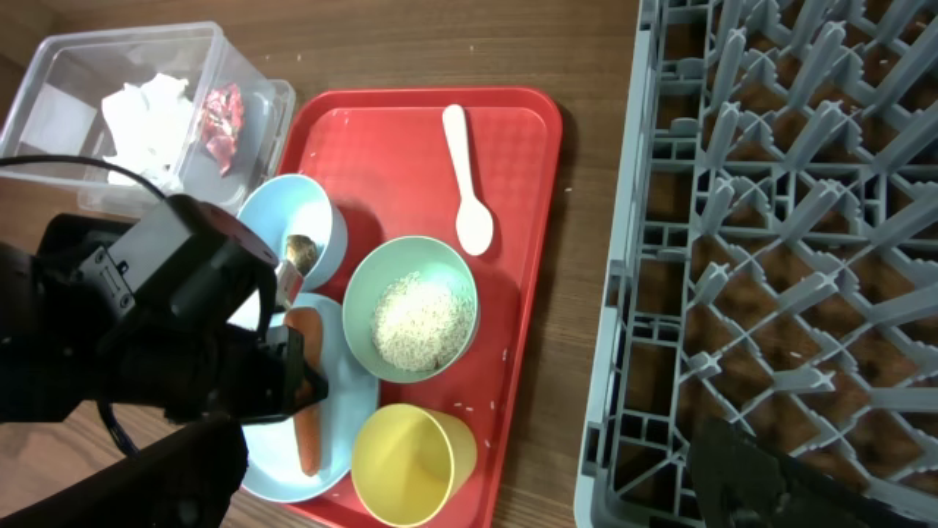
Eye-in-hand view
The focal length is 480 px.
### With 10 cm more along my pointing direction, would I still be short of the carrot at (x=308, y=434)? Yes or no?
Yes

### Give the along-axis distance from the fingertip plane to the spoon at (x=474, y=217). (Unit: centimetres)
32.9

### how far left-right is the spoon at (x=474, y=217) relative to the hand
(Unit: centimetres)
right 0.7

